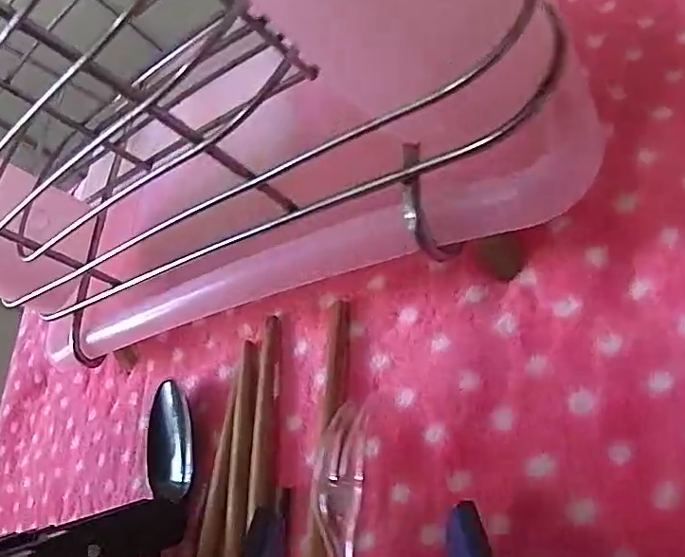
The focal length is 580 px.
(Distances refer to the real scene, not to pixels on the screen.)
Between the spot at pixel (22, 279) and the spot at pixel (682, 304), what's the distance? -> The vector from the spot at pixel (22, 279) to the spot at pixel (682, 304) has a length of 0.252 m.
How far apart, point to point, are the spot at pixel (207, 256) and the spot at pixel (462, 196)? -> As the crow flies, the spot at pixel (207, 256) to the spot at pixel (462, 196) is 0.095 m.
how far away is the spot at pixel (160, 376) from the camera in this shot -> The depth of the spot at pixel (160, 376) is 0.250 m.
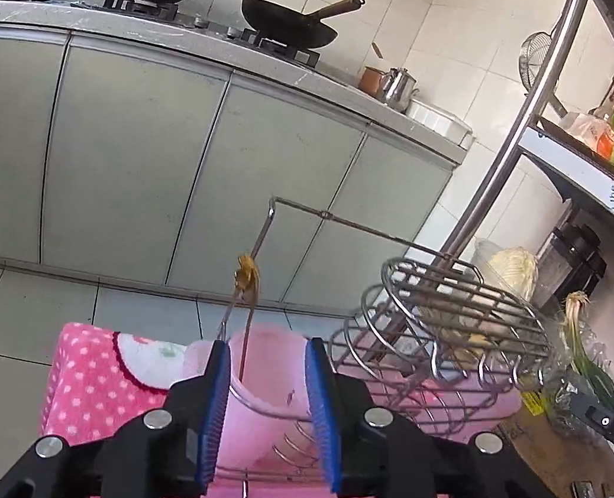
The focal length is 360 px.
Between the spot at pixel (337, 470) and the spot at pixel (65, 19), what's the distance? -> The vector from the spot at pixel (337, 470) to the spot at pixel (65, 19) has a length of 0.877 m.
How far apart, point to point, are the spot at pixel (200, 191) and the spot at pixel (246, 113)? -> As the crow flies, the spot at pixel (200, 191) to the spot at pixel (246, 113) is 0.235 m.
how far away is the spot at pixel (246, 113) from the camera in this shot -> The depth of the spot at pixel (246, 113) is 0.824 m.
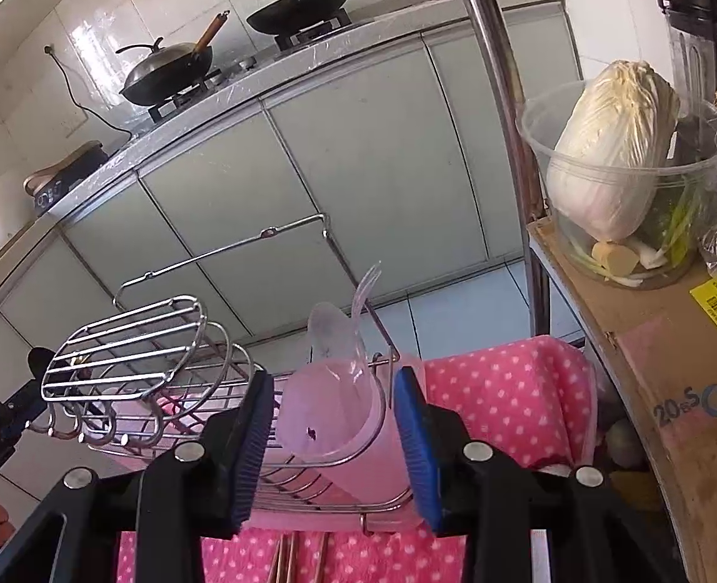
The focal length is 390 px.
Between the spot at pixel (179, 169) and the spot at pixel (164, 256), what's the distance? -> The vector from the spot at pixel (179, 169) to the spot at pixel (164, 256) has a length of 0.290 m.
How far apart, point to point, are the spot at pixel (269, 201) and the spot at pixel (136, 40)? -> As the crow flies, the spot at pixel (269, 201) to the spot at pixel (136, 40) is 0.939 m.
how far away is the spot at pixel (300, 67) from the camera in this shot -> The depth of the spot at pixel (300, 67) is 0.724 m.
